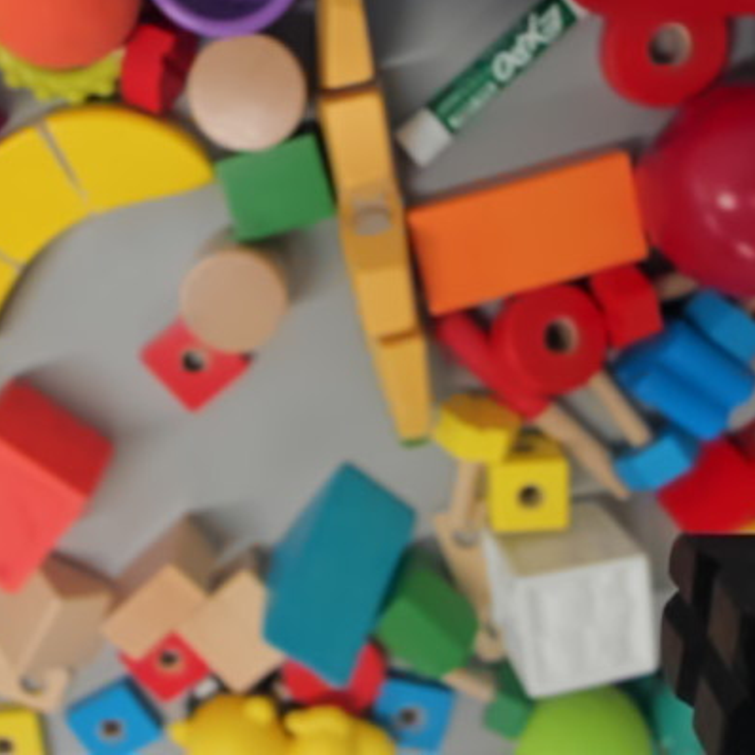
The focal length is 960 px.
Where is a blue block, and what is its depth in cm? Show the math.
Position in the image: (338, 556)
Edges: (292, 658), (372, 480)
Size in pixels = sqrt((372 - 292)^2 + (658 - 480)^2) = 195 px
Actual size ≈ 8.6 cm
Depth = focal length * actual size / size in pixels = 960 * 8.6 / 195 = 42.3 cm
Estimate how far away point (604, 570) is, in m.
0.393
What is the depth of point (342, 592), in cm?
41.4
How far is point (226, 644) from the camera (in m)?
0.440
